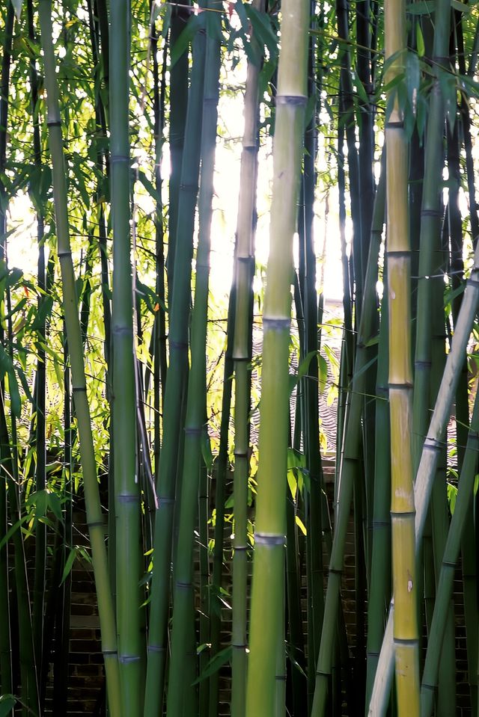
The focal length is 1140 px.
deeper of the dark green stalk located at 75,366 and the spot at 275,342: The dark green stalk located at 75,366
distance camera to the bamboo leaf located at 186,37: 2.86 meters
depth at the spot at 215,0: 2.84 meters
